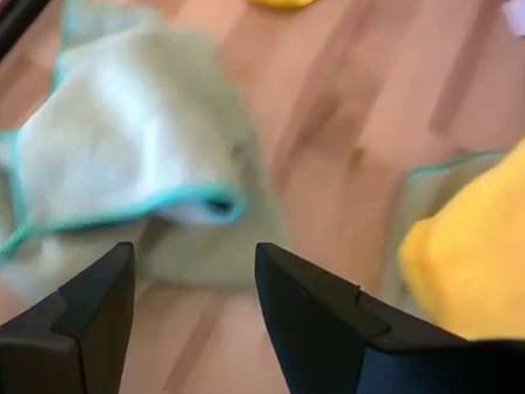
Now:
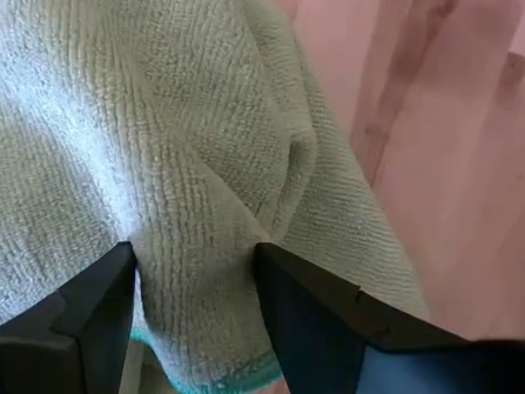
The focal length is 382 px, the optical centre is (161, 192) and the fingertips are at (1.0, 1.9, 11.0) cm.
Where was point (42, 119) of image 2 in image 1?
[122, 106]
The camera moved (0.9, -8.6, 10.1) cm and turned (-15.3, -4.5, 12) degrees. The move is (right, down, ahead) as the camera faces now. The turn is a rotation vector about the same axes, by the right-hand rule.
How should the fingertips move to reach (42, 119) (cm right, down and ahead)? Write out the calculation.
Same point in image 1: (122, 106)
Lens distortion: small
Corrected for the turn = (122, 106) rotated by (15.3, 4.5, -12) degrees = (120, -1)
Disparity in y = -1 − 119 = -120 px
Pixels from centre = -1 − 192 = -193 px
Depth = (focal length × move down − pixels from centre × move ahead) / disparity = (382 × (-8.6) − (-193) × 10.1) / (-120) = (-3285.2 − (-1949.3)) / (-120) = -1335.9 / (-120) = 11.1 cm
Right of the camera = (x − centre x) × depth / focal length = (42 − 161) × 11.1 / 382 = -3.5 cm
Down from the camera = (y − centre y) × depth / focal length = (119 − 192) × 11.1 / 382 = -2.1 cm
From the fingertips = (right, down, depth) − fingertips = (-3.5, -2.1, 11.1) − (1.0, 1.9, 11.0) = (-4.5, -4.0, 0.1) cm
Between the fingers? no
